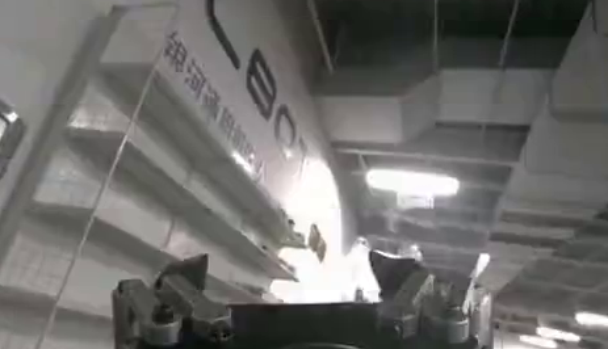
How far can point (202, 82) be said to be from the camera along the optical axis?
256.6 centimetres

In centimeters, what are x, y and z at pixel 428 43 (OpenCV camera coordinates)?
(132.4, -139.6, 470.4)

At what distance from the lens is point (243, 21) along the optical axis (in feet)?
9.866

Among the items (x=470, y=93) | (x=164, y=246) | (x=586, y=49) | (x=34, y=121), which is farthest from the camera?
(x=470, y=93)

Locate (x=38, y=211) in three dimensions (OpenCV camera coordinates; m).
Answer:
(-0.943, 0.133, 1.477)

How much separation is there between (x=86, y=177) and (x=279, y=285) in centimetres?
291.3

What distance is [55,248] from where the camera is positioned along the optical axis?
5.176 feet

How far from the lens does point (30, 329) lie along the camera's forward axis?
4.948ft

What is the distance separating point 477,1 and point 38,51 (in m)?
3.825

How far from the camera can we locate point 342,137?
17.855 ft

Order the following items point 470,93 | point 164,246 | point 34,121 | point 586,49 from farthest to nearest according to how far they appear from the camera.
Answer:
point 470,93
point 586,49
point 164,246
point 34,121

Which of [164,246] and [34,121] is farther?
[164,246]

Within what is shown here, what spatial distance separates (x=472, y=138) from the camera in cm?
564.1

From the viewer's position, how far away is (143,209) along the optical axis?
2125mm

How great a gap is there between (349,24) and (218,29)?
7.885 ft

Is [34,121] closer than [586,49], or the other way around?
[34,121]

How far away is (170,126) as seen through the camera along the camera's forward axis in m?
2.091

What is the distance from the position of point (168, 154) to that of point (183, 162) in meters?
0.160

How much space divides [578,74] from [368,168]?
313.8cm

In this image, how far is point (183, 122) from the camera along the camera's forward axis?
6.757 ft

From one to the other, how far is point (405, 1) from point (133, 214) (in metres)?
3.431

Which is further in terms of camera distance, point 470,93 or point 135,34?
point 470,93

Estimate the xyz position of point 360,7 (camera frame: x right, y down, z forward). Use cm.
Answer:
(57.3, -172.0, 446.8)
